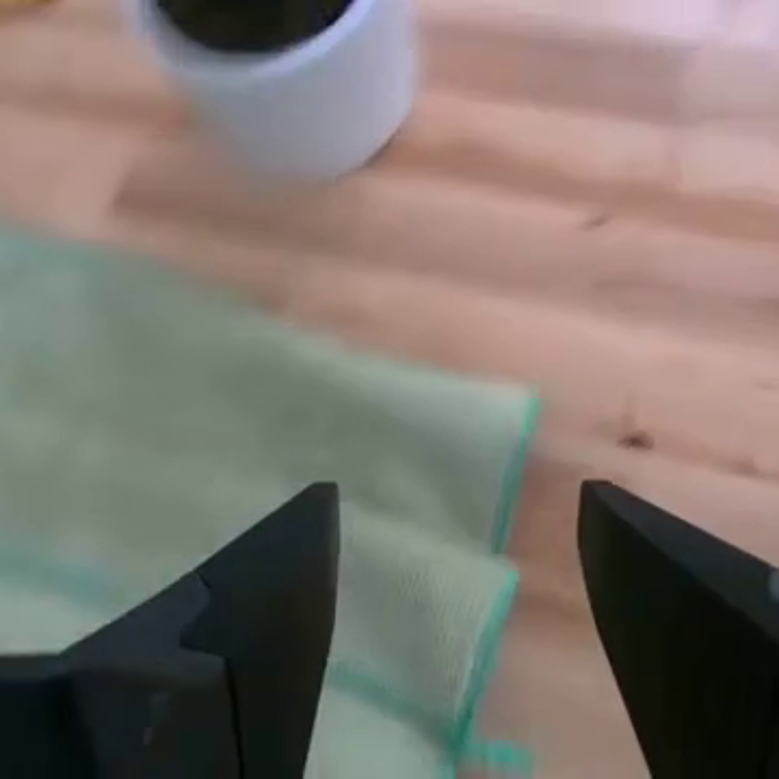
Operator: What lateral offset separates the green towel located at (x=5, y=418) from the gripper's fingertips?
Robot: left by 18.2 cm
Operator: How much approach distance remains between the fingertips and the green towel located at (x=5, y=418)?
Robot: 18.2 cm
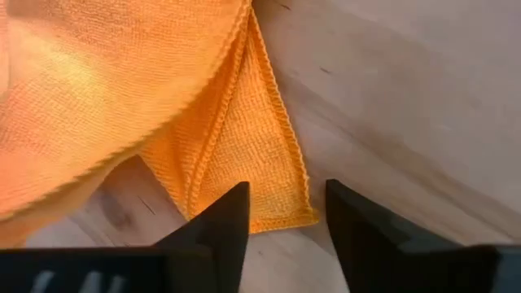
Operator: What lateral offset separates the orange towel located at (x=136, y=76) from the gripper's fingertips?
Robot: left by 7.2 cm
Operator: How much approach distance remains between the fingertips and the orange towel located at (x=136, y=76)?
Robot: 3.3 cm
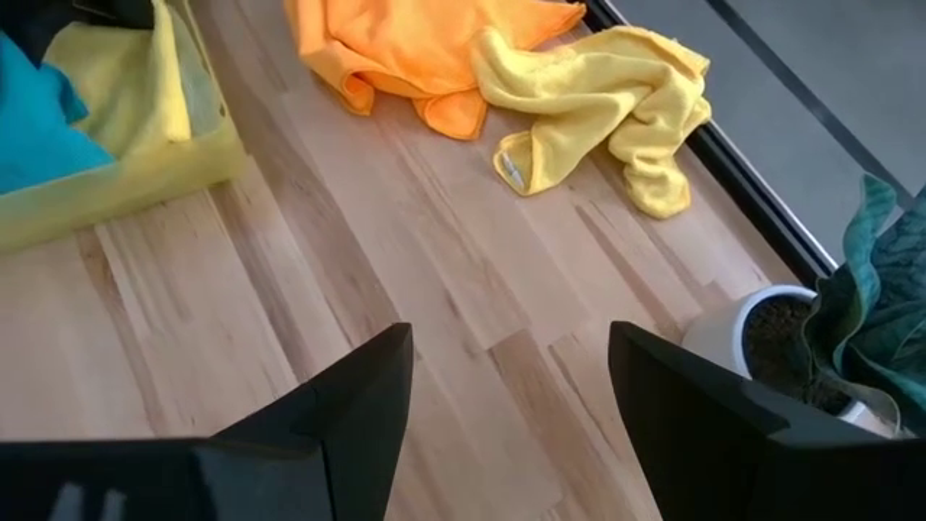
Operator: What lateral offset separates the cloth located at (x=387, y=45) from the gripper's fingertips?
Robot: left by 8.9 cm
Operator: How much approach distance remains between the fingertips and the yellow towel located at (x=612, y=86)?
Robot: 35.0 cm
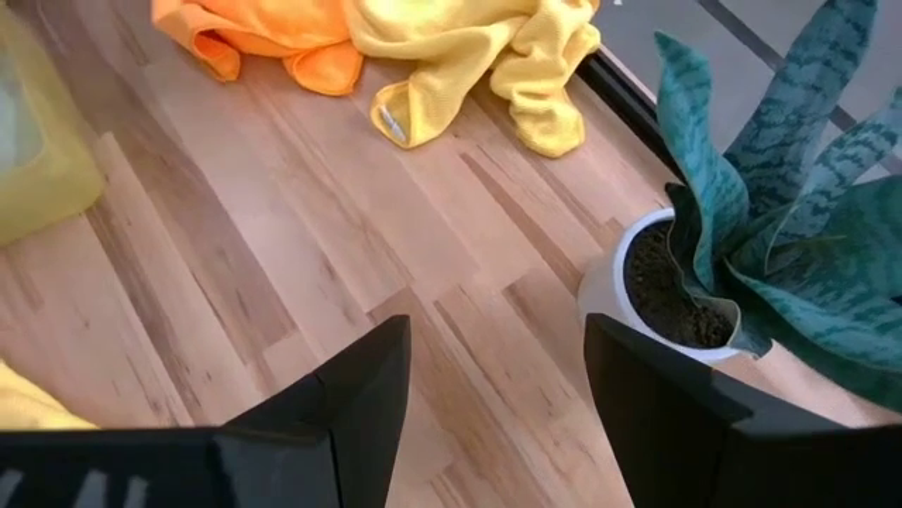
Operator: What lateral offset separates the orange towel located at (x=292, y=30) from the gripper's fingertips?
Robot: left by 15.8 cm
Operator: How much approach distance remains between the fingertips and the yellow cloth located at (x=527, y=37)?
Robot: 30.9 cm
